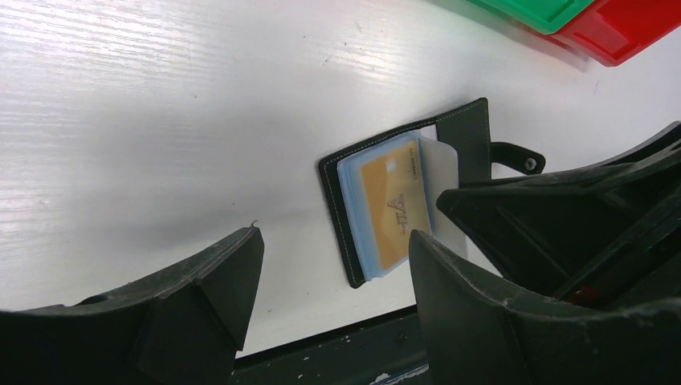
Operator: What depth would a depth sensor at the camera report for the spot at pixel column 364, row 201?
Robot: 9.5 inches.
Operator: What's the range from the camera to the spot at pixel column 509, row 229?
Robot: 7.3 inches.
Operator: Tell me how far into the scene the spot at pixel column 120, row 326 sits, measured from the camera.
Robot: 2.3 inches.
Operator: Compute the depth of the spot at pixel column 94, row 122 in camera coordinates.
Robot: 6.3 inches.
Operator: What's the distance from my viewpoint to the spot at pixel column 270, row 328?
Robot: 9.5 inches.
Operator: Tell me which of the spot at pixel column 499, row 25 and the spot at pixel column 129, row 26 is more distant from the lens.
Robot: The spot at pixel column 499, row 25.
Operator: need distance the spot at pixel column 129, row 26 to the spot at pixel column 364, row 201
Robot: 6.4 inches.
